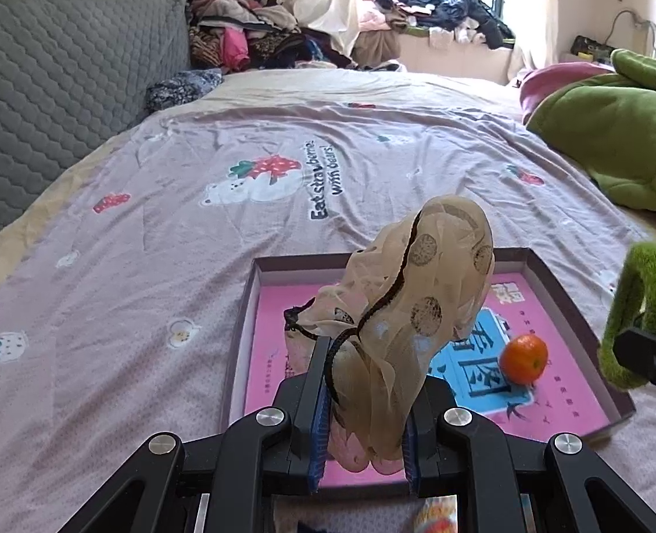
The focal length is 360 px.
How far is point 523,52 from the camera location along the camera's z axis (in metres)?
2.200

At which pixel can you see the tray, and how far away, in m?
[567, 307], 0.286 m

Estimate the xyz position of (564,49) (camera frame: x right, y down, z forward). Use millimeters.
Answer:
(1905, -1805, 2080)

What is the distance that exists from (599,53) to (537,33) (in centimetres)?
63.1

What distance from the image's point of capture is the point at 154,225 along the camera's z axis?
44.5cm

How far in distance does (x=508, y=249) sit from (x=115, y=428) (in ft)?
1.359

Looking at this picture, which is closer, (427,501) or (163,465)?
(163,465)

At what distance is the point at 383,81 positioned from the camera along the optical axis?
4.087 feet

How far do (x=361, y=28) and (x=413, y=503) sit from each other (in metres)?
2.627

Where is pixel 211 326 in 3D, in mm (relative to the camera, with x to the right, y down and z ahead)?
(-108, 55, 316)

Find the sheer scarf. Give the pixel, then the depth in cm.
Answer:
[420,316], 8.7 cm

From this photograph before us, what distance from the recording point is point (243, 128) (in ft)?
2.368

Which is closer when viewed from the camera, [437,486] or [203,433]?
[437,486]

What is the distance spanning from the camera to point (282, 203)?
483 mm

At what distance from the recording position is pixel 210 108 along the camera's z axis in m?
0.922

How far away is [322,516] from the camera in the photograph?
187 millimetres

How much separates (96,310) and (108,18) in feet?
3.407

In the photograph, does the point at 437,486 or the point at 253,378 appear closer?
the point at 437,486

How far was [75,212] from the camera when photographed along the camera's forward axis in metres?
0.476
